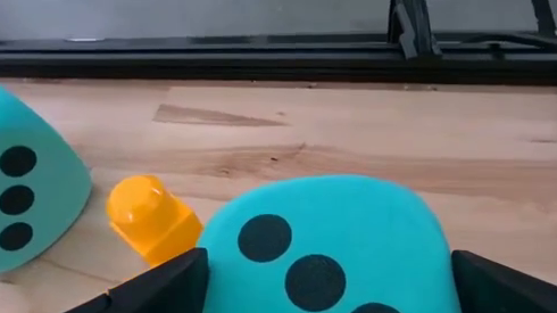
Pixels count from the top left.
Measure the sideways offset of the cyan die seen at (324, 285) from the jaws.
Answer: Something like 0.3 cm left.
